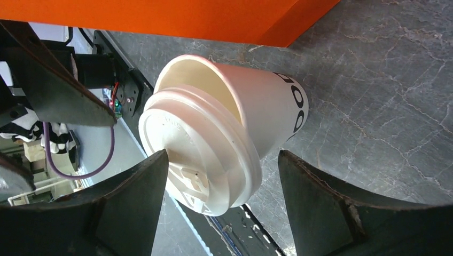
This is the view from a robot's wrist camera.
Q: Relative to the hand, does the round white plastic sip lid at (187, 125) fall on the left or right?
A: The answer is left.
